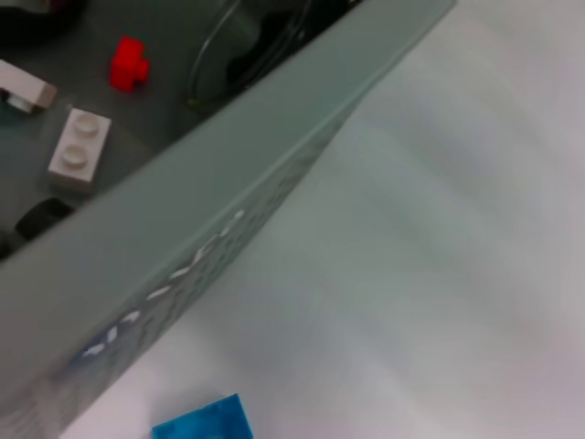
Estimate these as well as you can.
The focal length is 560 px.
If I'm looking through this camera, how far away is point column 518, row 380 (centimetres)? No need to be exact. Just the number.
25
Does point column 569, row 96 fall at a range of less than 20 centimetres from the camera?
no
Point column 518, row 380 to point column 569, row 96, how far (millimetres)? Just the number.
208
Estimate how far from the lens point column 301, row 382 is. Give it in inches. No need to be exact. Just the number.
9
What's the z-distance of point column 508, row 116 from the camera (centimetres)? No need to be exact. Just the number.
34
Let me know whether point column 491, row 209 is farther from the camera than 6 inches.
yes
